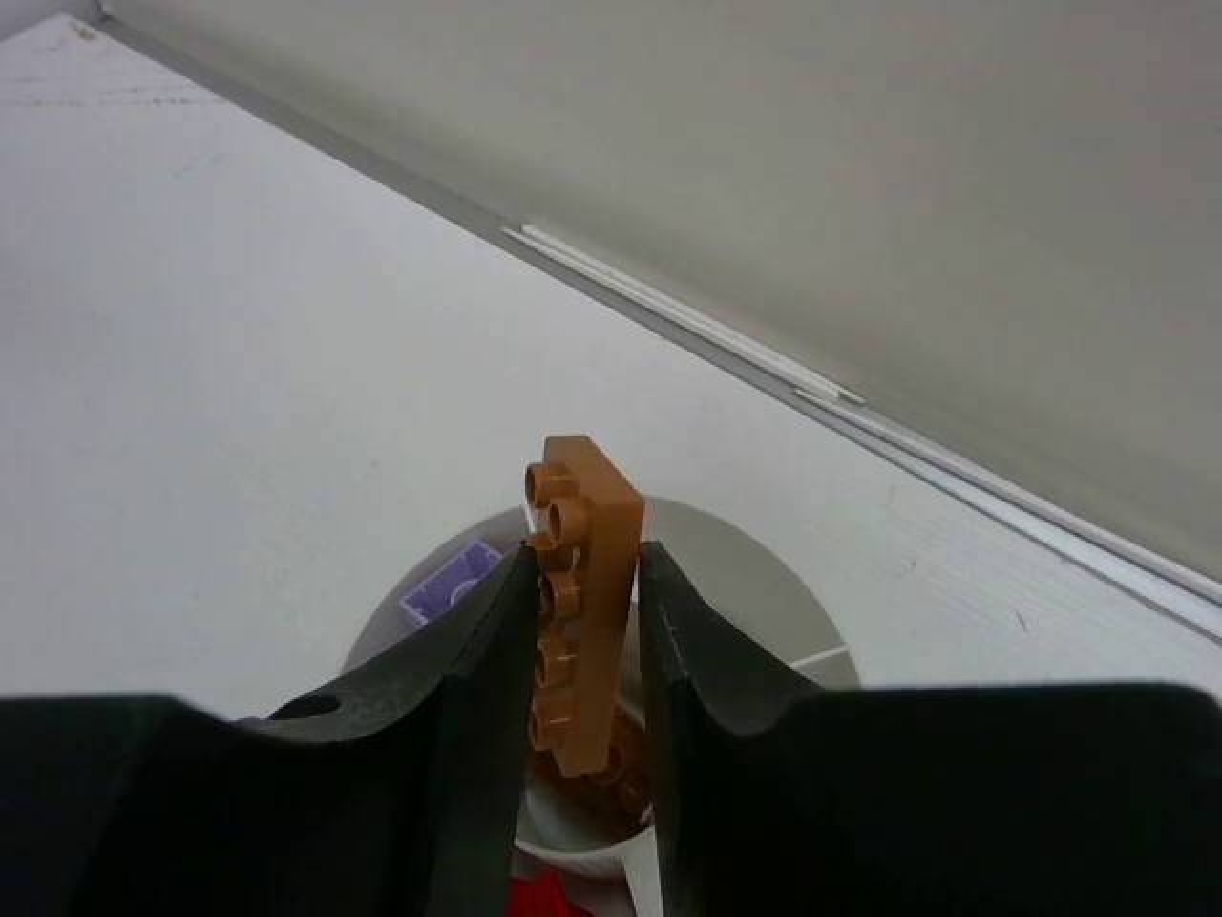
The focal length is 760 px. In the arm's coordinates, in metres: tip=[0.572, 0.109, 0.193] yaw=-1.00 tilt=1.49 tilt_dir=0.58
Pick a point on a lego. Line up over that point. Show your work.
Lego: at (587, 549)
Going straight down, the gripper lands at: (588, 561)
Offset right in the picture ≈ 0.001 m
Offset up in the picture ≈ -0.006 m
Picture right, in the arm's axes = (cos(yaw), sin(yaw)) = (cos(-1.00), sin(-1.00)) = (0.540, -0.841)
Picture up, in the arm's axes = (-sin(yaw), cos(yaw)) = (0.841, 0.540)
Move = offset right · picture right + offset up · picture up = 0.001 · (0.540, -0.841) + (-0.006) · (0.841, 0.540) = (-0.005, -0.004) m
New position = tip + move = (0.572, 0.109) + (-0.005, -0.004) = (0.567, 0.105) m
Length of the move = √((-0.005)² + (-0.004)²) = 0.006 m
Lined up before moving (within 0.02 m)? 0.006 < 0.02, so yes
